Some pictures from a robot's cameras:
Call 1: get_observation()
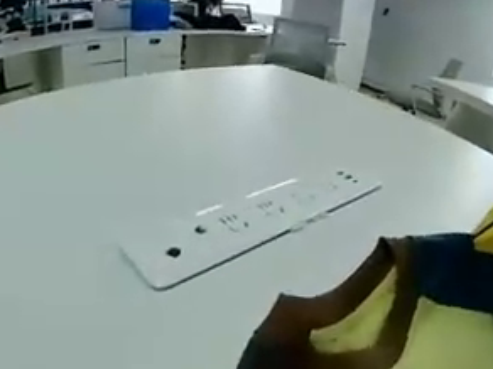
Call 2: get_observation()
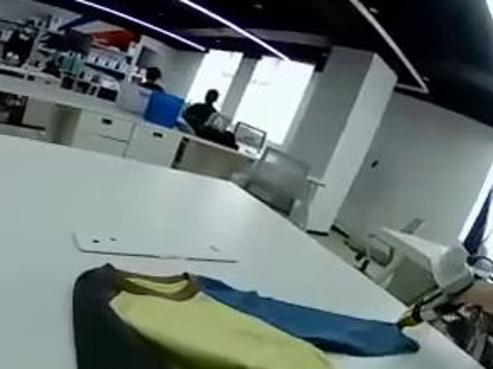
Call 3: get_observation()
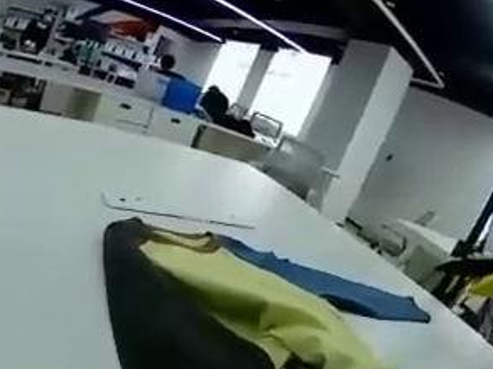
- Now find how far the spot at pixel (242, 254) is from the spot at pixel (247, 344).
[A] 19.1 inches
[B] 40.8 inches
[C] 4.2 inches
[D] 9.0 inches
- D
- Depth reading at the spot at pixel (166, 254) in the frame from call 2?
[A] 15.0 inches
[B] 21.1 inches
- B
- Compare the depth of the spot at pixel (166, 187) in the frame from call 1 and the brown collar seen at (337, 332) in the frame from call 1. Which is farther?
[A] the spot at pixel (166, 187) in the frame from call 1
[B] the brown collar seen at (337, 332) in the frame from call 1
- A
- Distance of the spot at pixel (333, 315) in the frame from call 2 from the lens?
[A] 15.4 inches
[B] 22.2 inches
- B
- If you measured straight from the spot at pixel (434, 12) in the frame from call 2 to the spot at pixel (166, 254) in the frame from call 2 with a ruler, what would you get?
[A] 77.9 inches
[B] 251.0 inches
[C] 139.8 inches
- C
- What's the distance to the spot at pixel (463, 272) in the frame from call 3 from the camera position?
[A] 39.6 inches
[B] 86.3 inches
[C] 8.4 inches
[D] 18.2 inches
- D
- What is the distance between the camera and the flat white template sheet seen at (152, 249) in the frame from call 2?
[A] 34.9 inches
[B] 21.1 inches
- B
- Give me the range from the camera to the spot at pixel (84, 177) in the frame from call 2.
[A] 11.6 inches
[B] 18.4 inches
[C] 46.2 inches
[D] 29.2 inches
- D
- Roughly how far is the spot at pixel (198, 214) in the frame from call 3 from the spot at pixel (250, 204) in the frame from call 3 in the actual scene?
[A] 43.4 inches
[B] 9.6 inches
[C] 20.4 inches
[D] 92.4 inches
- B
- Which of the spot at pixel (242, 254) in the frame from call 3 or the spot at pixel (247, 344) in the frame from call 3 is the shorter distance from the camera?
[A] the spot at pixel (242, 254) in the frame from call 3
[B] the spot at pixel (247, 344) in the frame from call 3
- B
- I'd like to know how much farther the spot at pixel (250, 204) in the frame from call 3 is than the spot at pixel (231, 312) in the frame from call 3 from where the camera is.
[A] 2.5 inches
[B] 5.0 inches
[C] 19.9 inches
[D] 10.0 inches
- C
